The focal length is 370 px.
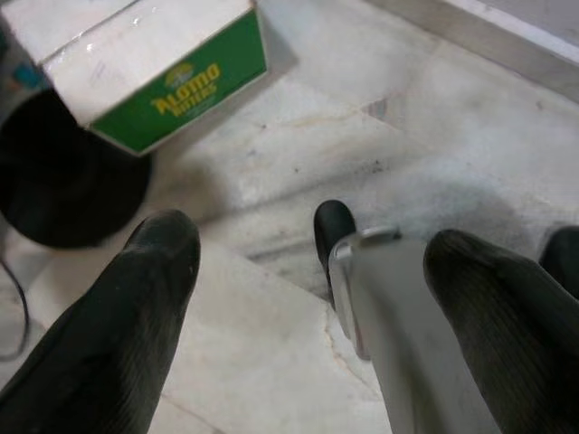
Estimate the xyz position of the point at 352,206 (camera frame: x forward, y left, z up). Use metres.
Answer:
(0.631, -0.101, 0.018)

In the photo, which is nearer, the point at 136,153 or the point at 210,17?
the point at 210,17

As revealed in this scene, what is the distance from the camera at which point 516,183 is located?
613mm

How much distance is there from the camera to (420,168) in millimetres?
625

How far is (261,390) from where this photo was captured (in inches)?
24.89

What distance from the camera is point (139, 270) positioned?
0.220 ft

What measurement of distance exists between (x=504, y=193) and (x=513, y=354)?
635mm

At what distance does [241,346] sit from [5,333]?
0.44m

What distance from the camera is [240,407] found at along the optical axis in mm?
635

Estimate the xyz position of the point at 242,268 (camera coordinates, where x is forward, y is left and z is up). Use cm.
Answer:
(63.9, 9.0, -9.0)

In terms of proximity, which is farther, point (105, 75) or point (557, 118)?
point (557, 118)

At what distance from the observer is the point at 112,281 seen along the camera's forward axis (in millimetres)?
65

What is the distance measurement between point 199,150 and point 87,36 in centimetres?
23.4

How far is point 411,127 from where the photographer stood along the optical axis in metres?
0.63

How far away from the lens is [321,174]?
635mm

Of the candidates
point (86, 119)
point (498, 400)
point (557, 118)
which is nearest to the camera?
point (498, 400)

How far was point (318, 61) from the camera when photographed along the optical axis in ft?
2.09

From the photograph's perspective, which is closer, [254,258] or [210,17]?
[210,17]

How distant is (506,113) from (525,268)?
654mm

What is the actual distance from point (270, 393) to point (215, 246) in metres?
0.27

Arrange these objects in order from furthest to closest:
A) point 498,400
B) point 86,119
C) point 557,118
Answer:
point 557,118 > point 86,119 > point 498,400

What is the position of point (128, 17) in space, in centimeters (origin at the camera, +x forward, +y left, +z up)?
(47.0, 21.4, 25.8)

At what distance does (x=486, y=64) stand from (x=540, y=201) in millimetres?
247
